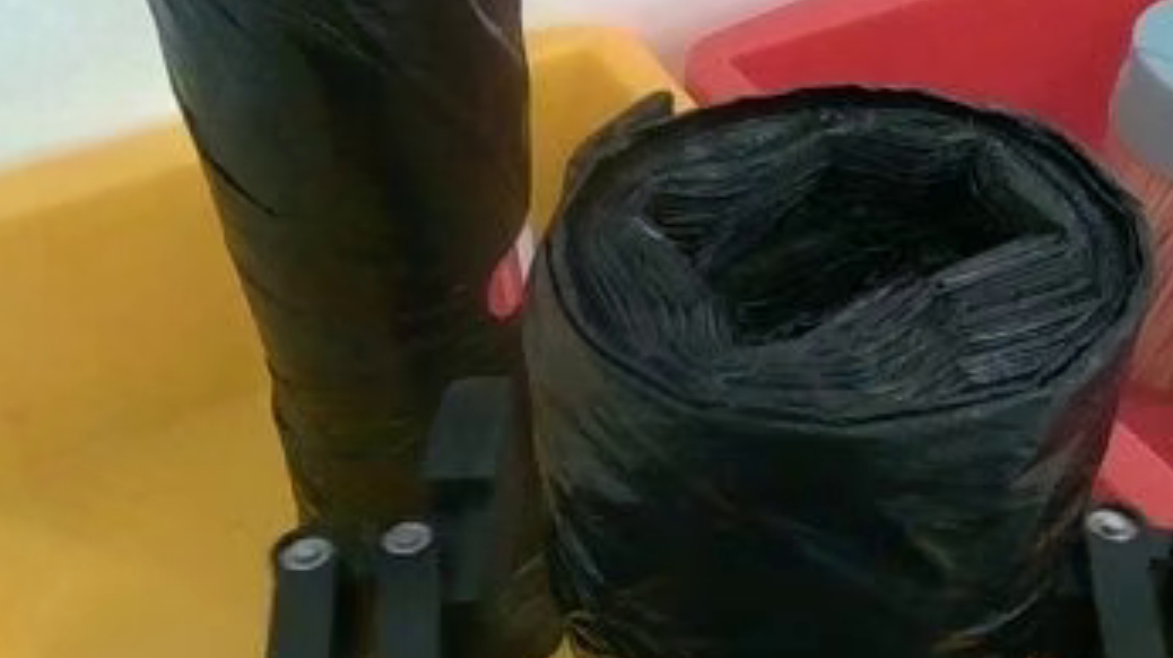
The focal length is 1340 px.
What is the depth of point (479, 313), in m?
0.20
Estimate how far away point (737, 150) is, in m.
0.13
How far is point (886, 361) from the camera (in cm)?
11.0
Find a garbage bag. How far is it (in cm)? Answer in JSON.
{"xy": [784, 239], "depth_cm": 13.2}
